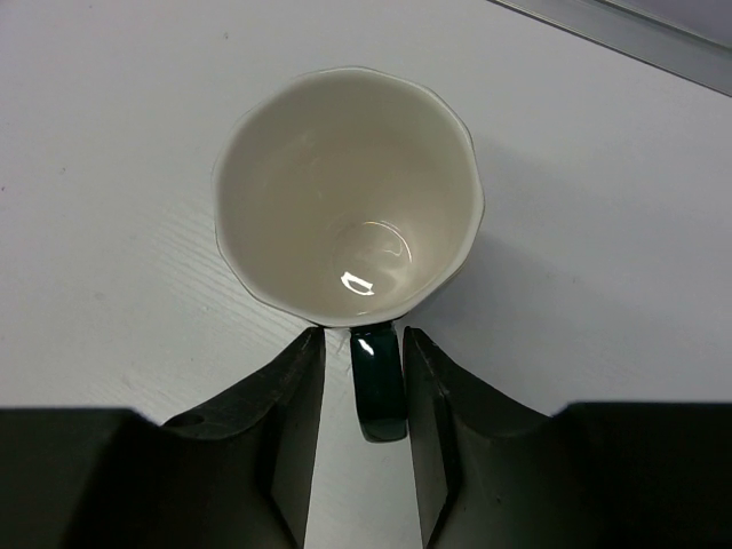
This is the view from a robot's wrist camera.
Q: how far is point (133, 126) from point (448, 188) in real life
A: 22.0 cm
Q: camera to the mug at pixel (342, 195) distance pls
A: 16.8 cm
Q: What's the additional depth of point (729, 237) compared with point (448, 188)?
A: 8.5 cm
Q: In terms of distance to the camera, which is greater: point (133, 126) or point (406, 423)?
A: Point (133, 126)
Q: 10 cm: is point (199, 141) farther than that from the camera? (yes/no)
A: Yes
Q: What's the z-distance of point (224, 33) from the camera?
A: 28.2 cm
